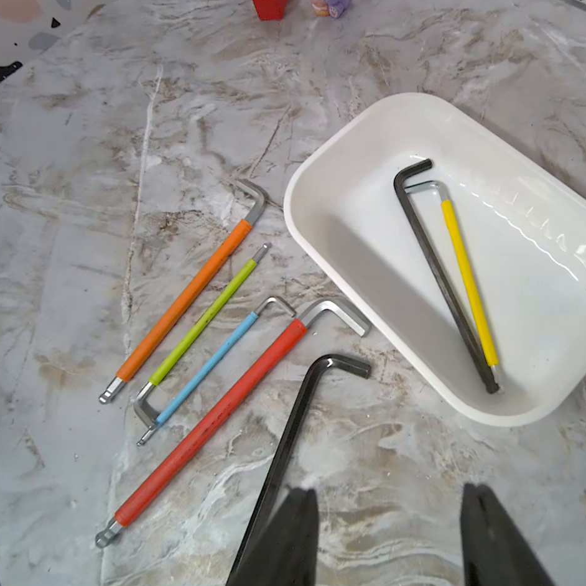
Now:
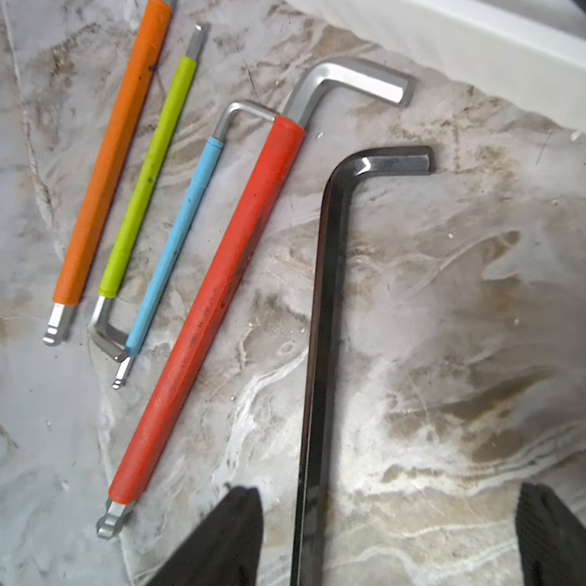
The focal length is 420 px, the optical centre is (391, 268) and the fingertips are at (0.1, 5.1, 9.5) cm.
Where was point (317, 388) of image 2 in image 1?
[272, 482]
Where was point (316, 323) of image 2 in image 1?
[283, 442]
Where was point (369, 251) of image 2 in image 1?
[323, 409]
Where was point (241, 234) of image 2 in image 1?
[255, 375]
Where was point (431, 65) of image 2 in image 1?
[382, 325]
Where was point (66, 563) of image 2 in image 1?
[53, 561]
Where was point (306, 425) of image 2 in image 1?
[259, 502]
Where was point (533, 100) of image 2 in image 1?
[420, 369]
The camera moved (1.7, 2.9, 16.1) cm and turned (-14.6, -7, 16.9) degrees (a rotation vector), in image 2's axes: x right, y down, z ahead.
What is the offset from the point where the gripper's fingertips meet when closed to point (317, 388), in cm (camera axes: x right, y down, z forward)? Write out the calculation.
Match in image 1: (272, 482)
Lens distortion: small, but non-square pixels can throw off triangulation
Depth by eye ≈ 17.2 cm
Right of the camera ≈ -3.0 cm
Down from the camera ≈ 4.6 cm
From the fingertips = (right, down, depth) - fingertips = (-3.0, 4.6, 17.2) - (0.1, 5.1, 9.5) = (-3.1, -0.5, 7.7) cm
Between the fingers? no
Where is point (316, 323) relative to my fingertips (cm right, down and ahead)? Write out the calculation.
Match in image 1: (283, 442)
Lens distortion: small, but non-square pixels can throw off triangulation
Depth by eye ≈ 17.3 cm
Right of the camera ≈ -3.1 cm
Down from the camera ≈ 2.1 cm
From the fingertips = (right, down, depth) - fingertips = (-3.1, 2.1, 17.3) - (0.1, 5.1, 9.5) = (-3.2, -3.0, 7.8) cm
Between the fingers? no
